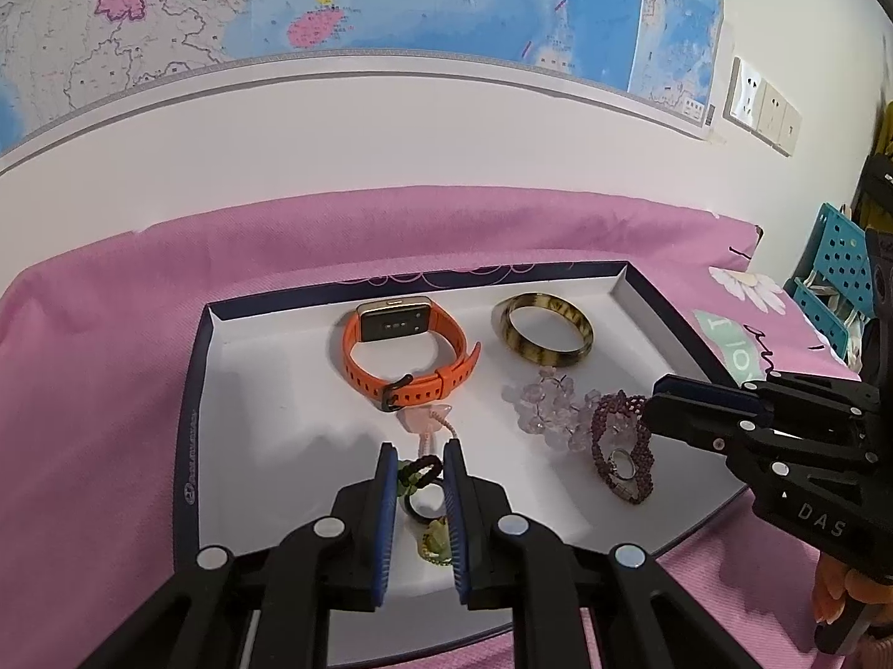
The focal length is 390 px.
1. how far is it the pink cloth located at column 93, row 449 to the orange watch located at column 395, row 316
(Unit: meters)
~0.193 m.
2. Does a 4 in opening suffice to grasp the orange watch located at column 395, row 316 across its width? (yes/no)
Yes.
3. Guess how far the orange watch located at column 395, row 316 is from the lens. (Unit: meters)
~0.214 m.
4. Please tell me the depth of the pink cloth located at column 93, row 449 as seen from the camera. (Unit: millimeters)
~152 mm.
